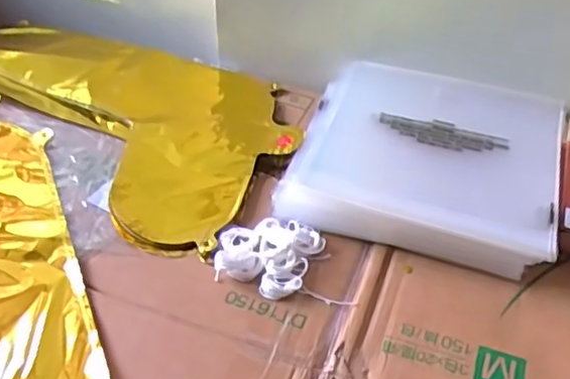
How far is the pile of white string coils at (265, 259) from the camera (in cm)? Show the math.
Edge pixels: (214, 254), (322, 254)
Actual size ≈ 8.6 cm
Size in pixels = 322 − 214 = 108 px
Focal length ≈ 650 px
Depth = focal length × actual size ÷ size in pixels = 650 × 8.6 ÷ 108 = 51.8 cm
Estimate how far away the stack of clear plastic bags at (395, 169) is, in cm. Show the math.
Edge pixels: (278, 182), (556, 256)
Actual size ≈ 25.6 cm
Size in pixels = √((556 − 278)² + (256 − 182)²) = 288 px
Depth = focal length × actual size ÷ size in pixels = 650 × 25.6 ÷ 288 = 57.8 cm
